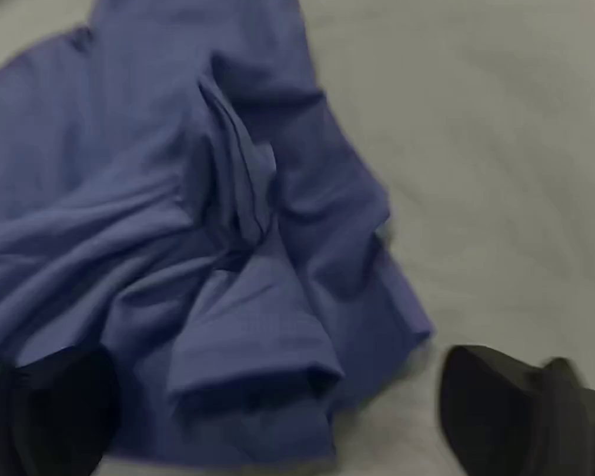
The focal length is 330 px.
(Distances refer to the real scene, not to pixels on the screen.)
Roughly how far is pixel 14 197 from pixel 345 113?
0.253 metres

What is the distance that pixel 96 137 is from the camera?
0.203 m

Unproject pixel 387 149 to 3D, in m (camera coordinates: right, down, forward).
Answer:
(0.038, -0.037, 0.134)

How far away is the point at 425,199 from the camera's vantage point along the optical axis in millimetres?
127

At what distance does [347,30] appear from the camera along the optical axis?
0.532ft

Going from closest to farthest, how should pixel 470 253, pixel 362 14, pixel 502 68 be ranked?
pixel 470 253, pixel 502 68, pixel 362 14

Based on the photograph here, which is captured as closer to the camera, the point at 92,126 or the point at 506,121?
the point at 506,121

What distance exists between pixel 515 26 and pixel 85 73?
33.8 cm

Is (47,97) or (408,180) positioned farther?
(47,97)

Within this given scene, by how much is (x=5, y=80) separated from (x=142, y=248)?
209mm

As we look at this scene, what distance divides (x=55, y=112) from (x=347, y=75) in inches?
9.54

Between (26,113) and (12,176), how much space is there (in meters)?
0.065

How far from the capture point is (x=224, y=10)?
216mm

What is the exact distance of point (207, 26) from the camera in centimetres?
21.3

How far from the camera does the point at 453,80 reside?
143 mm

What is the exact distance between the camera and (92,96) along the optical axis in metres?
0.216

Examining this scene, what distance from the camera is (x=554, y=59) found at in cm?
14.3

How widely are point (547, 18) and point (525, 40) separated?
0.048 metres

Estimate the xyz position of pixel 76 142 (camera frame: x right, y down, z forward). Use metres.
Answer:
(-0.166, -0.068, 0.207)

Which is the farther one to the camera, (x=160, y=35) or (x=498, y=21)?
(x=160, y=35)

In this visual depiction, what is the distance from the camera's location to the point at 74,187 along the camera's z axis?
0.193 metres

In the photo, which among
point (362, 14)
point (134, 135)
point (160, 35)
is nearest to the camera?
point (362, 14)

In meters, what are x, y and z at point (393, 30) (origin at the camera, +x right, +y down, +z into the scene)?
(0.056, -0.115, 0.159)
